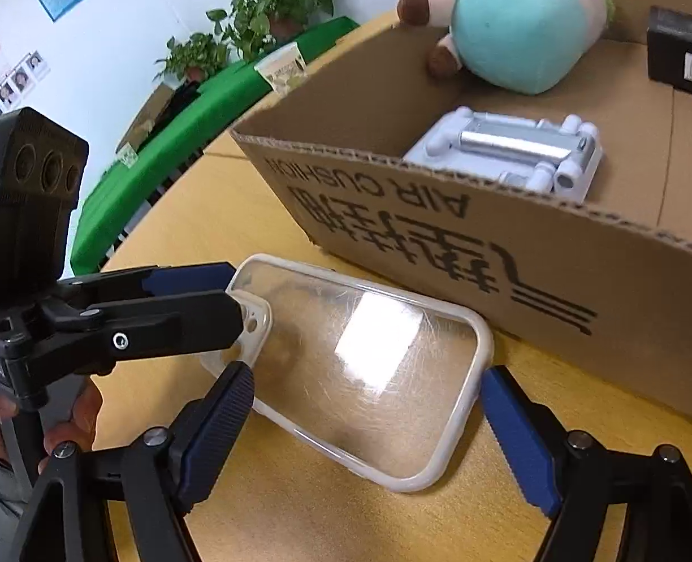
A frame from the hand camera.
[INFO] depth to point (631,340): 6.6 centimeters
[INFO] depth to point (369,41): 17.7 centimeters
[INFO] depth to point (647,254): 4.3 centimeters
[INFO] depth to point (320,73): 16.9 centimeters
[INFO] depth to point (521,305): 9.7 centimeters
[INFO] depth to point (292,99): 16.5 centimeters
